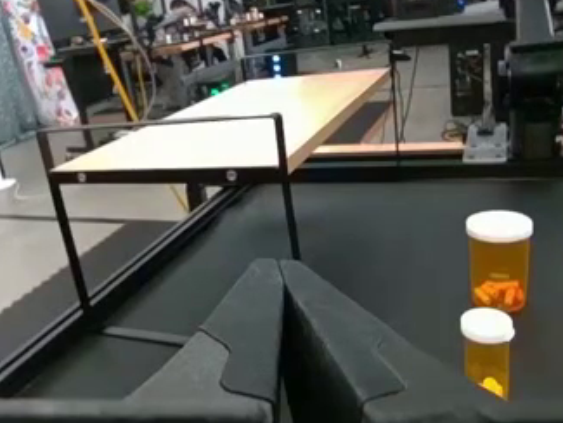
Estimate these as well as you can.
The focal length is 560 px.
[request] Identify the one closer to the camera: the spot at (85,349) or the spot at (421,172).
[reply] spot at (85,349)
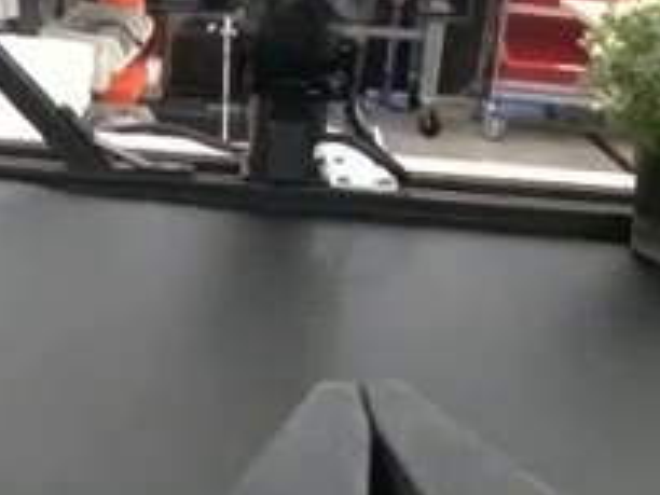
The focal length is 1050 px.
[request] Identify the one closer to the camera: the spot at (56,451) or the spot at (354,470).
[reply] spot at (354,470)
